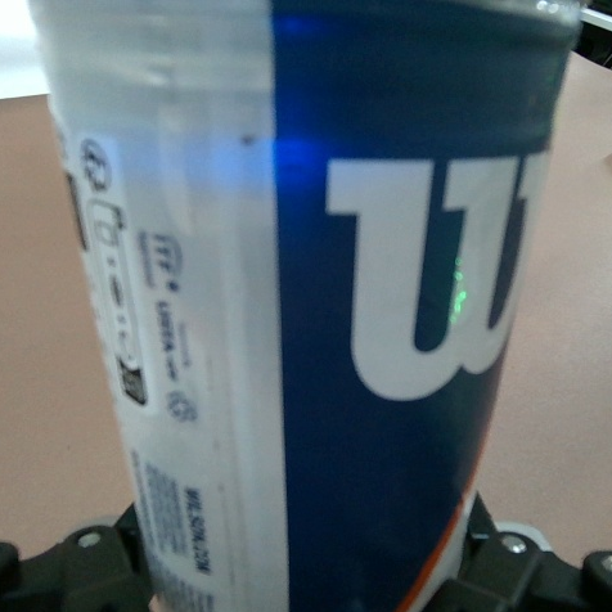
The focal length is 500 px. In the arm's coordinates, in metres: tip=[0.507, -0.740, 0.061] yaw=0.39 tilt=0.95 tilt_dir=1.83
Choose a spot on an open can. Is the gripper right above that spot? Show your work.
Open can: pixel (318, 296)
Going straight down, the gripper lands at: (296, 576)
Gap right in the image ≈ -0.014 m (measured parallel to the ground, though from here the point appears right of the landing spot)
Gap up in the image ≈ -0.033 m (measured parallel to the ground, though from here the point appears above the landing spot)
Image right, in the arm's axes = (cos(yaw), sin(yaw)) = (cos(0.39), sin(0.39)) = (0.925, 0.380)
Image up, in the arm's axes = (-sin(yaw), cos(yaw)) = (-0.380, 0.925)
Move = gap right × image right + gap up × image up = -0.014 × (0.925, 0.380) + (-0.033) × (-0.380, 0.925) = (0.000, -0.036) m
Goal = tip + move = (0.507, -0.740) + (0.000, -0.036) = (0.507, -0.776) m
Distance to move = √(0.000² + (-0.036)²) = 0.036 m
Lined up (within 0.02 m)? 0.036 ≥ 0.02, so no
